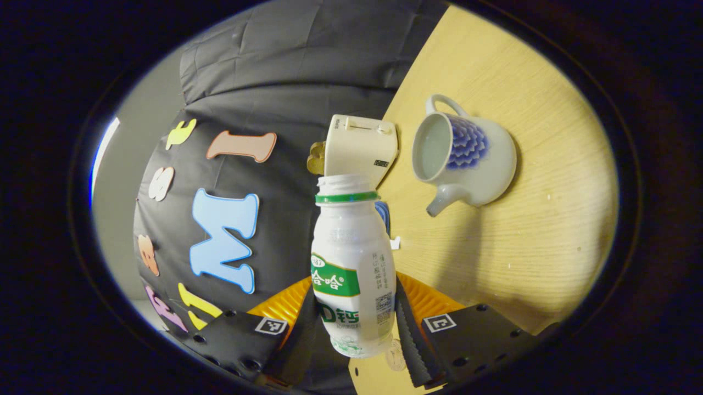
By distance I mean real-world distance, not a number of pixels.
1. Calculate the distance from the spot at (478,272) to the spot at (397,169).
31.7 cm
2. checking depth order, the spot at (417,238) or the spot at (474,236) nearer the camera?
the spot at (474,236)
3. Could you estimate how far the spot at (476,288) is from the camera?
11.9 cm
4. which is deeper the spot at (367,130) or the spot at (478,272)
the spot at (367,130)
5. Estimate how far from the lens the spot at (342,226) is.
8.8 cm
